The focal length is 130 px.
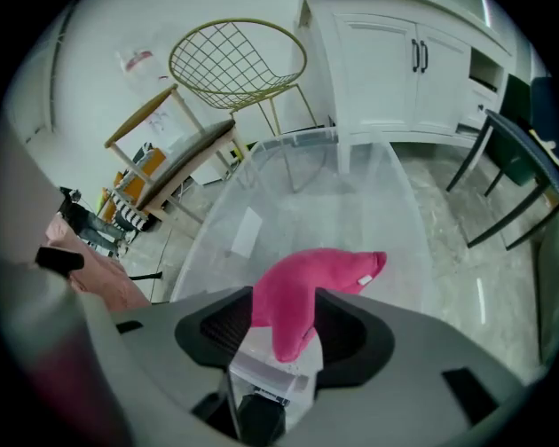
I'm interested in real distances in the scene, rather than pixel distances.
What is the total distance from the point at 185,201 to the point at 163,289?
2.535 ft

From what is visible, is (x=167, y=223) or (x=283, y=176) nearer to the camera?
(x=167, y=223)

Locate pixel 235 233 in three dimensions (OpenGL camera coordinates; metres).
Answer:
(-0.128, -0.030, -0.378)

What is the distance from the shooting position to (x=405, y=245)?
18.3cm

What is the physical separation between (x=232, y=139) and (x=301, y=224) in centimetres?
40.5

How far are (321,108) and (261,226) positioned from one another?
0.87 m

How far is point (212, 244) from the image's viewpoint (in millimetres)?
313

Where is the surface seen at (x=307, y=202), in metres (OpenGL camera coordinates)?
(0.127, 0.095, -0.597)

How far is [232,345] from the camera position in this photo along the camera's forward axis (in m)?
0.06

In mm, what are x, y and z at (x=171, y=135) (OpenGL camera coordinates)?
(-732, 600, -669)

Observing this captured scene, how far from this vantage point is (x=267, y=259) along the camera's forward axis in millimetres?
487

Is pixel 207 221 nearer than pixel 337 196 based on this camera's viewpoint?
Yes

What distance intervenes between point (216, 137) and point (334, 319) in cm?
45.8

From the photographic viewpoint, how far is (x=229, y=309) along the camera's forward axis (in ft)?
0.20

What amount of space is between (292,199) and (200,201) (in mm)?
778

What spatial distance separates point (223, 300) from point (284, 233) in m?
0.49

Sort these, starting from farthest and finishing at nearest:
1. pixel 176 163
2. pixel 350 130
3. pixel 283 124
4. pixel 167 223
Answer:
pixel 283 124 → pixel 350 130 → pixel 167 223 → pixel 176 163

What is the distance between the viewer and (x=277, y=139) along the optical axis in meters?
0.45

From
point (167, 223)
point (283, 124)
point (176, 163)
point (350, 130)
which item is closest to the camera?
point (176, 163)

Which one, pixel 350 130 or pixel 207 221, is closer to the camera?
pixel 207 221

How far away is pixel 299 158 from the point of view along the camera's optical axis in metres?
0.48

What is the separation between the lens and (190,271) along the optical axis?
0.847ft

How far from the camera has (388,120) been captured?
357 millimetres
